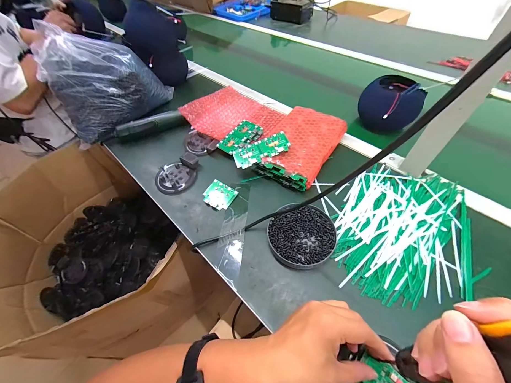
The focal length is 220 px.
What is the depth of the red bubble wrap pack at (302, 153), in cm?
48.4
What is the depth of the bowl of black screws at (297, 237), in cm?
36.8
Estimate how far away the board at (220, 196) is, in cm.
43.8
